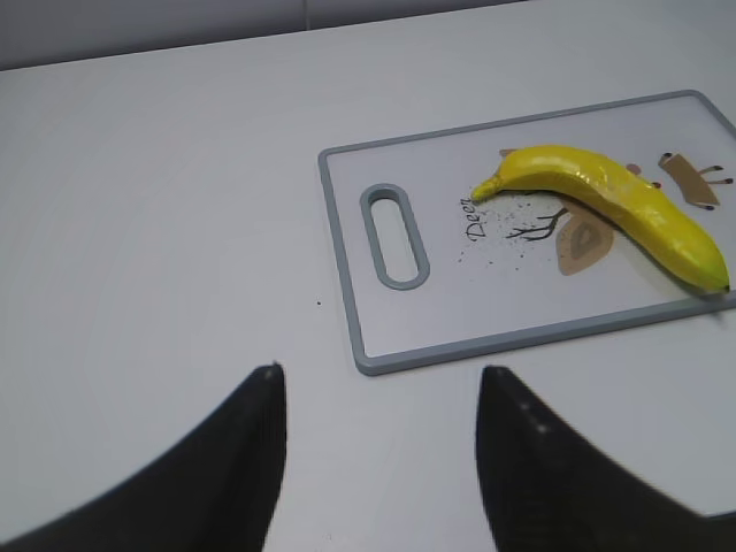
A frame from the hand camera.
closest to lens, pixel column 646, row 407 or pixel column 182, row 53	Pixel column 646, row 407.
pixel column 366, row 32 farther than pixel column 265, row 336 by	24.2cm.
depth reading for pixel column 193, row 188	49.7cm.
pixel column 660, row 403 observed depth	35.5cm.
depth at pixel column 691, row 311	39.1cm.
